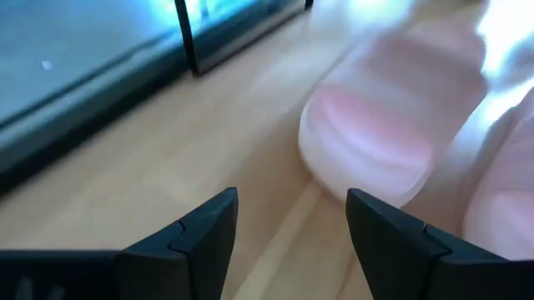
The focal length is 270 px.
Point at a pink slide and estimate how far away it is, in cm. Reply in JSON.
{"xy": [394, 102], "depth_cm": 17.5}
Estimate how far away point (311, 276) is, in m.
0.149
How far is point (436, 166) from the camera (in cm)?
20.4
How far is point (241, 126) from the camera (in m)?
0.213
